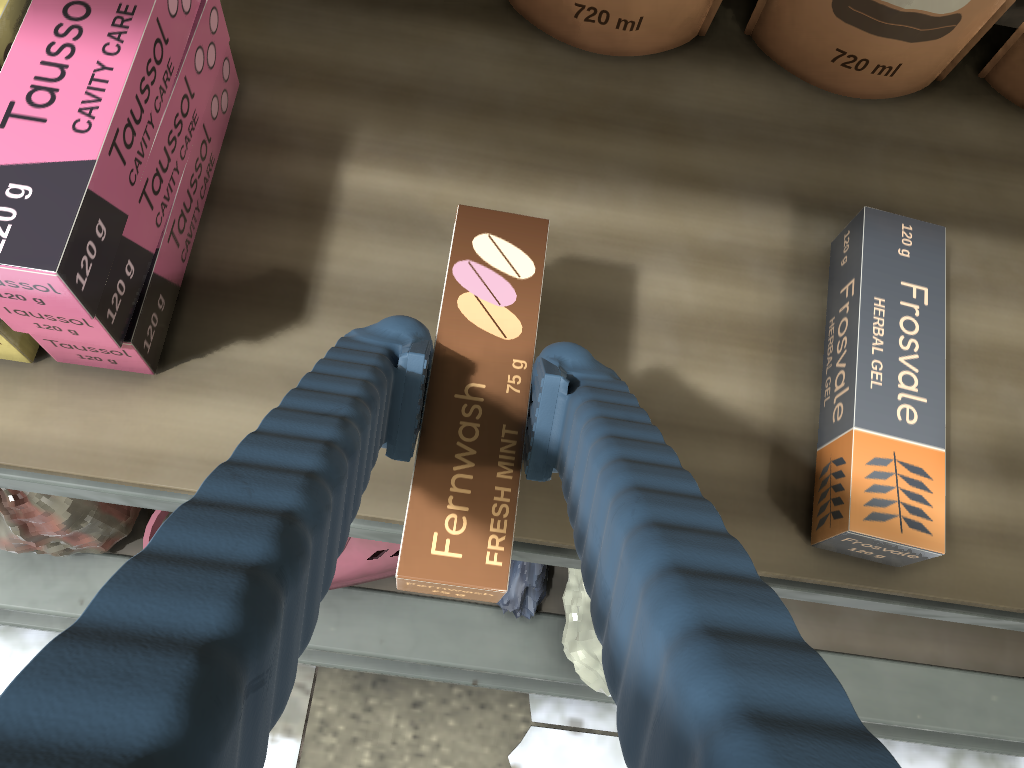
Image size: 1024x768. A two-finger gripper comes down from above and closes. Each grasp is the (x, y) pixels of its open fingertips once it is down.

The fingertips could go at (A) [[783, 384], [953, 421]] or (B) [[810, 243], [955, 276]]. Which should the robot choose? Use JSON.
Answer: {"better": "A", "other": "off_balance"}

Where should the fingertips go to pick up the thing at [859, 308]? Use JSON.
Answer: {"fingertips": [[792, 359], [947, 407]]}

